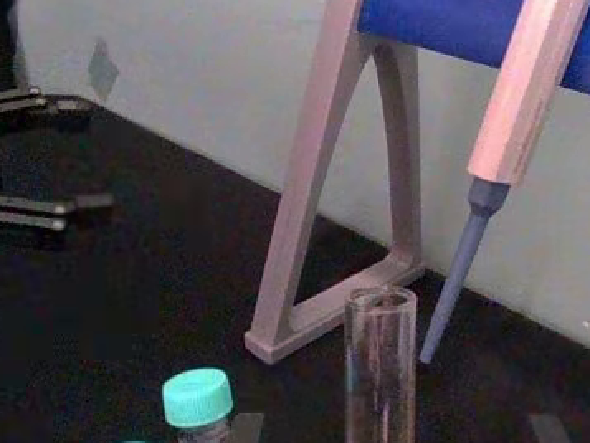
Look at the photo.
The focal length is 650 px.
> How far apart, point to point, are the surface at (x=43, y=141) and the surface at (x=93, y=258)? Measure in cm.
approx 25.9cm
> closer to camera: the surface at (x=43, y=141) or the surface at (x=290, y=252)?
the surface at (x=290, y=252)
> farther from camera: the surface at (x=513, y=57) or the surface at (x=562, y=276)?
Looks like the surface at (x=562, y=276).
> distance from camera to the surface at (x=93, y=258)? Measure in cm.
Somewhere near 51.9cm.
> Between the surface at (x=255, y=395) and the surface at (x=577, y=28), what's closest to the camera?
The surface at (x=577, y=28), it seems.
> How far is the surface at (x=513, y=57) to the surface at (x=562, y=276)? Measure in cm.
Around 23.6cm.
